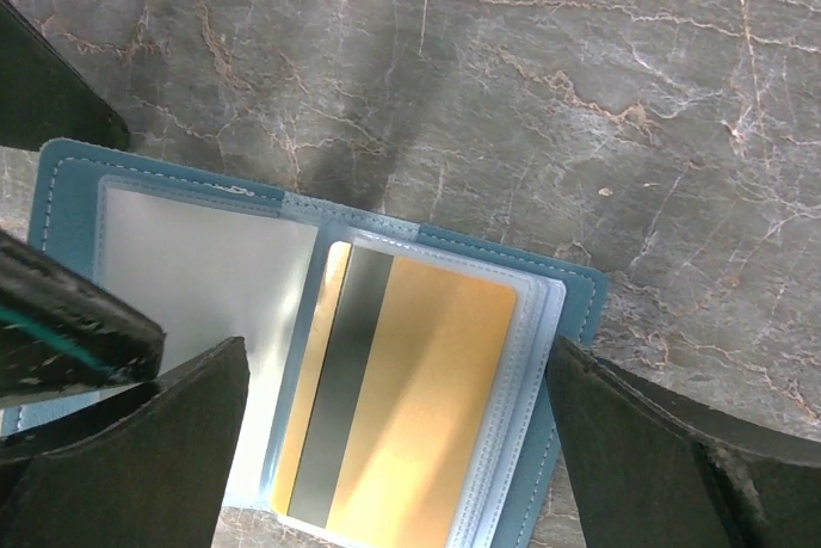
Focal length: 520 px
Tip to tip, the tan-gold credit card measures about 0.086m.
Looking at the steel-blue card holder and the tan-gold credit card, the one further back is the tan-gold credit card.
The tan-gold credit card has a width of 0.054m.
